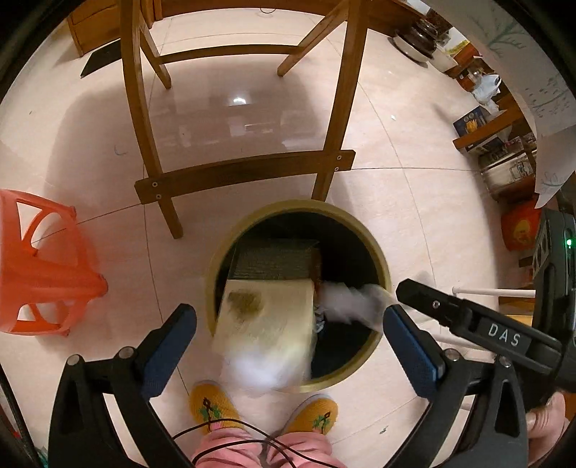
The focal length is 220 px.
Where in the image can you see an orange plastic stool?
(44, 266)

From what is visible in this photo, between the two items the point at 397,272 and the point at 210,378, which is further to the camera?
the point at 397,272

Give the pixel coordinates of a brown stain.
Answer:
(244, 304)

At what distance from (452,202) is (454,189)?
78mm

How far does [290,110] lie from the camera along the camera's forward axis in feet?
1.942

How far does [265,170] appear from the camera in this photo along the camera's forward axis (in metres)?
0.368

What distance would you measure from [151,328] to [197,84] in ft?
2.349

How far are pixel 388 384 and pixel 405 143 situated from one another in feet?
2.701

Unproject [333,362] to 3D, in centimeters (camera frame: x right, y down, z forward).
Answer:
(6.6, 16.8, 27.7)

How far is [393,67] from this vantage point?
82.7cm

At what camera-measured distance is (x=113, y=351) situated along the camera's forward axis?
36.4 centimetres

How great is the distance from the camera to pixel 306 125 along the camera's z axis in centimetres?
59.4

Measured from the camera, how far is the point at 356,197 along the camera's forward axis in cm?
57.9

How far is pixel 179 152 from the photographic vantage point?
490 mm

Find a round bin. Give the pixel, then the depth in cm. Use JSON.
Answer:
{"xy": [352, 255], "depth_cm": 31.7}

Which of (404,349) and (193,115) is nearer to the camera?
(404,349)

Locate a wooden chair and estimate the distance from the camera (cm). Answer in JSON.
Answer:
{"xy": [244, 173], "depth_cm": 35.7}

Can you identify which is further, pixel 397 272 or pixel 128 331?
pixel 397 272

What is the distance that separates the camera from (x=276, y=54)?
63.6 centimetres

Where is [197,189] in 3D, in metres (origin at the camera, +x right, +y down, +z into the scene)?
(-0.155, -0.092, 0.351)

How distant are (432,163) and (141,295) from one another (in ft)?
3.452
